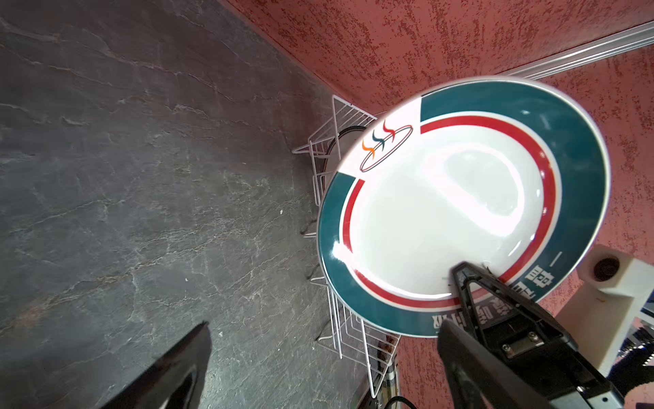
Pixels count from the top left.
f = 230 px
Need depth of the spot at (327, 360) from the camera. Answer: 18.2 in
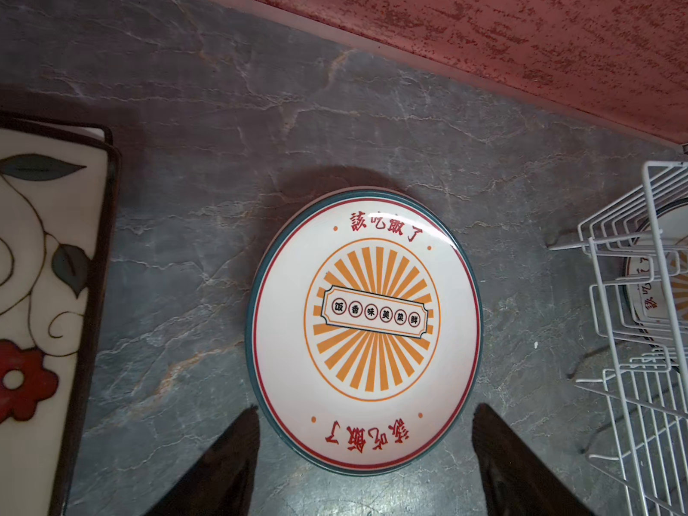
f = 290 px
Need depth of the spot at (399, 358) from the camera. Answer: 9.9 in
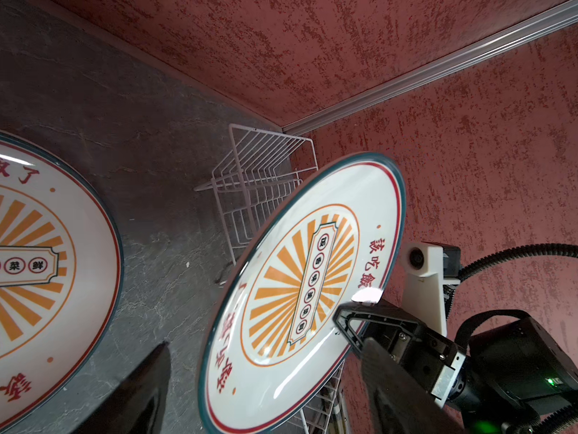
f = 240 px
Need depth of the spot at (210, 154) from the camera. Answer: 16.8 in
